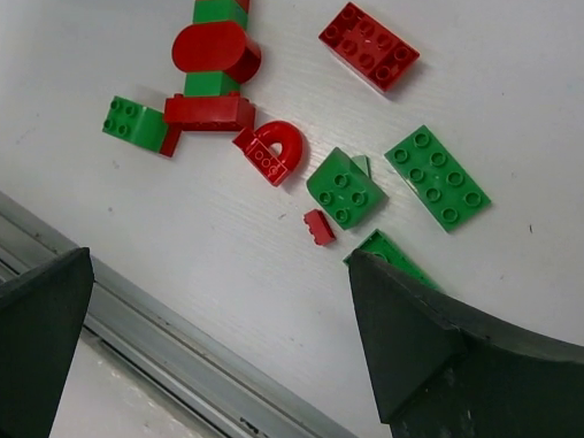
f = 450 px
Would light from a torch held at the green square brick located at (346, 187) have to travel left or right across the picture to reach the red bar brick located at (209, 112)? left
From the camera's view, a person staring at the red bar brick located at (209, 112) hears 'look at the green square brick located at (346, 187)'. Which way do they turn, left or right? right
If you cropped rows off the top of the photo one at a time, which of the green square brick located at (346, 187) or the red bar brick located at (209, 112) would disappear first? the red bar brick
